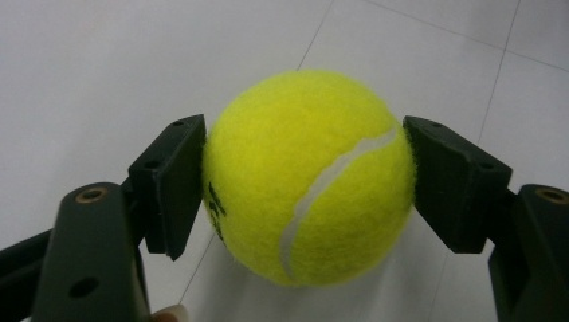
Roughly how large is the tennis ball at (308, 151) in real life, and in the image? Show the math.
Physical size ≈ 6.0 cm
Edge pixels: (308, 71), (308, 285)
Apparent size = 285 − 71 = 214 px
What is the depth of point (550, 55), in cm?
14.9
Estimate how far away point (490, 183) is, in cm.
7.4
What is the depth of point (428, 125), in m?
0.099
